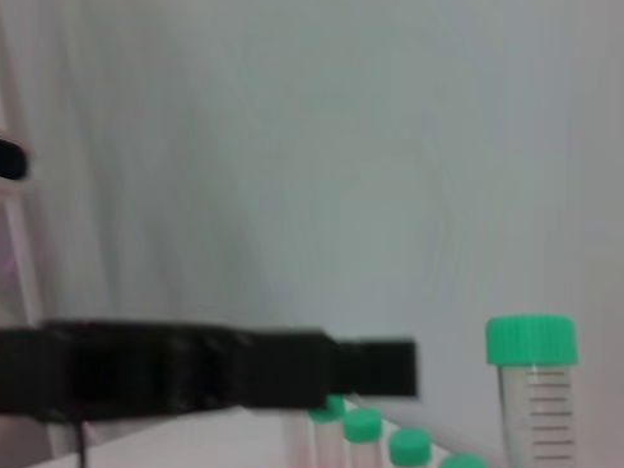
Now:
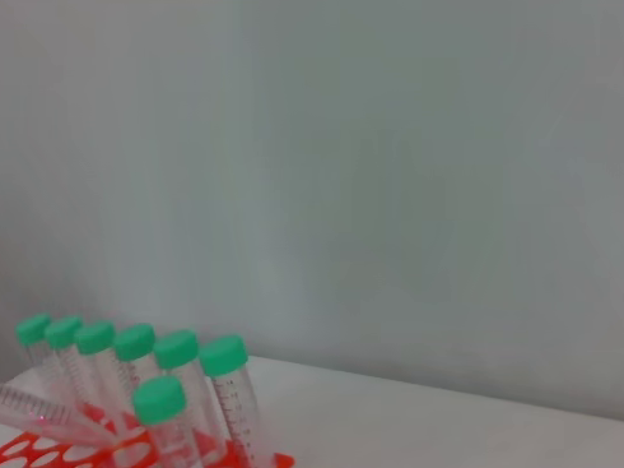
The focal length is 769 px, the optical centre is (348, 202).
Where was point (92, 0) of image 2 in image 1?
[398, 73]
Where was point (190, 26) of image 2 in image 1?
[500, 121]
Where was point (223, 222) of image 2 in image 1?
[476, 318]
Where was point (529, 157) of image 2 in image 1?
out of view
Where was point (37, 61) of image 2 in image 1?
[322, 115]
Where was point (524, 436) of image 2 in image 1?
out of view
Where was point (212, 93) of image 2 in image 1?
[503, 191]
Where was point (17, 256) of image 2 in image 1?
[242, 284]
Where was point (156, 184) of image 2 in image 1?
[411, 259]
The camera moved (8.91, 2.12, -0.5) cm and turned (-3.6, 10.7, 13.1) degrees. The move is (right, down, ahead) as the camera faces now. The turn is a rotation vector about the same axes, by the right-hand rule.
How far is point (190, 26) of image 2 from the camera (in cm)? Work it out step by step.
In image 1: (500, 121)
Lens distortion: small
Without the rotation = (500, 121) rotated by (3.6, -10.7, -13.1) degrees = (329, 58)
Disparity in x = 329 - 190 = 139 px
Pixels from centre = 329 - 348 = -19 px
Depth = (focal length * move right - pixels from centre * move ahead) / disparity = (769 * 8.91 - (-19) * (-0.5)) / 139 = (6851.79 - 9.5) / 139 = 6842.29 / 139 = 49.2 cm
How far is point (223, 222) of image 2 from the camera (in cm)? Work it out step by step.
In image 1: (476, 318)
Lens distortion: small
Without the rotation = (476, 318) rotated by (3.6, -10.7, -13.1) degrees = (349, 253)
Disparity in x = 349 - 223 = 126 px
Pixels from centre = 349 - 348 = 1 px
Depth = (focal length * move right - pixels from centre * move ahead) / disparity = (769 * 8.91 - 1 * (-0.5)) / 126 = (6851.79 - (-0.5)) / 126 = 6852.29 / 126 = 54.4 cm
